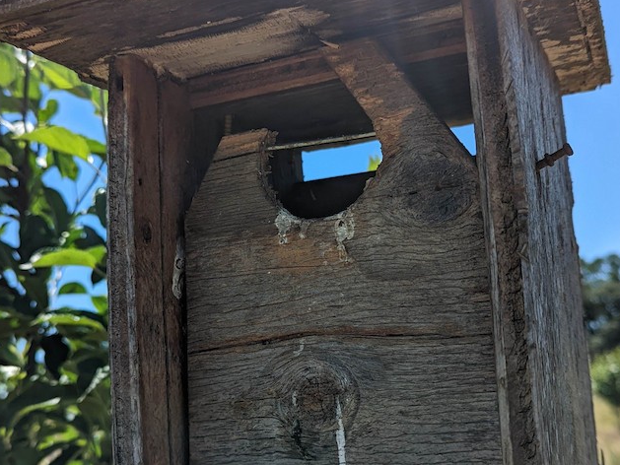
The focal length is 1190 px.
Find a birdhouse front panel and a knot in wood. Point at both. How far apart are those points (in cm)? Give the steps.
Birdhouse front panel: pixel (347, 375), depth ~ 48.1 cm
Knot in wood: pixel (315, 402), depth ~ 48.2 cm
Difference across the image ~ 1.7 cm
Depth difference = 48.2 - 48.1 = 0.1 cm
Total distance = sqrt(difference across the image**2 + depth difference**2) = sqrt(1.7**2 + 0.1**2) = 1.7 cm
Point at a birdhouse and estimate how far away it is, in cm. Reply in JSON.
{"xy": [360, 280], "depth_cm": 48.5}
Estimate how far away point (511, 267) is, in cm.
43.9
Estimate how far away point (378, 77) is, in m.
0.505
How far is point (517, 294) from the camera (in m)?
0.437
